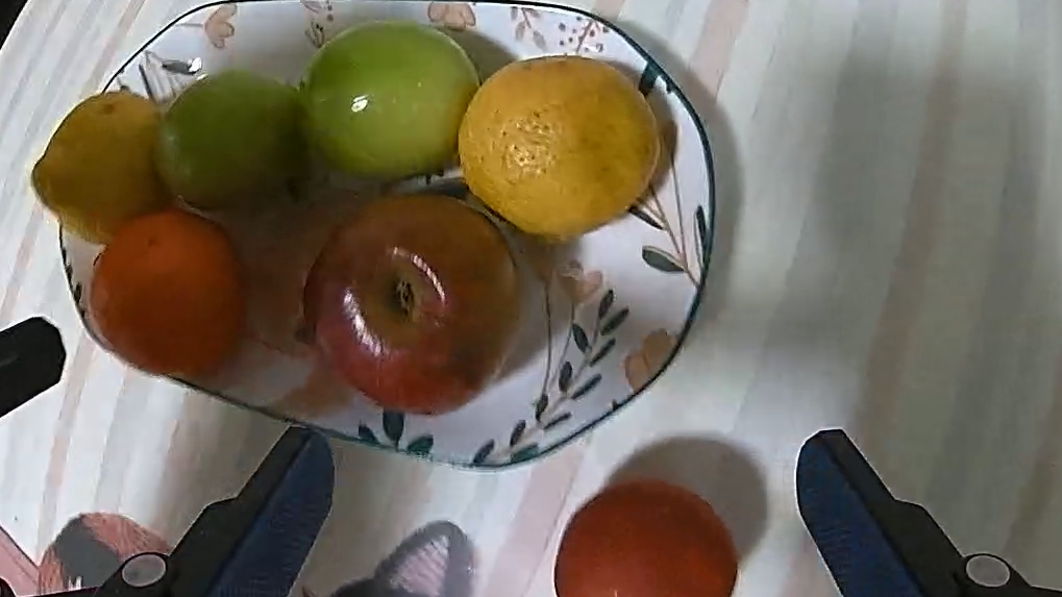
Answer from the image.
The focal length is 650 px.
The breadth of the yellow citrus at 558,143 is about 5 centimetres.
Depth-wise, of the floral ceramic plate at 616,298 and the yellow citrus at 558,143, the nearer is the yellow citrus.
